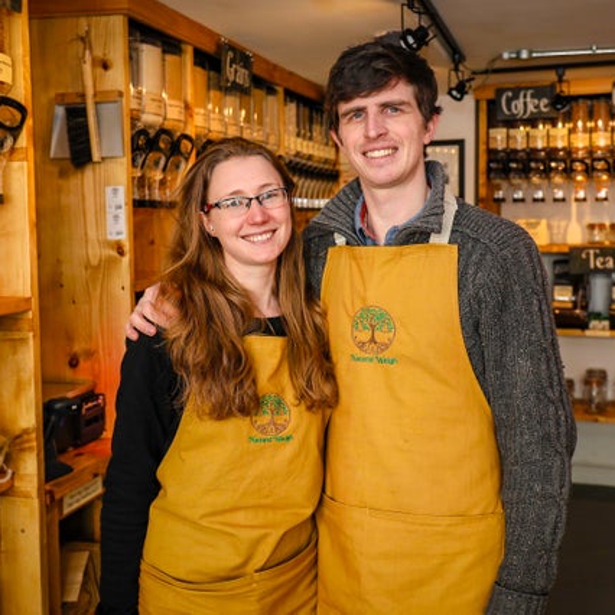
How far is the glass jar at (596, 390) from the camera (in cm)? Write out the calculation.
Opposite edges: (594, 368), (594, 413)
Actual span ≈ 26.4 cm
Span in the image = 413 - 368 = 45 px
Focal length ≈ 880 px
Distance from the camera = focal length * actual span / span in the image = 880 * 26.4 / 45 = 516.3 cm
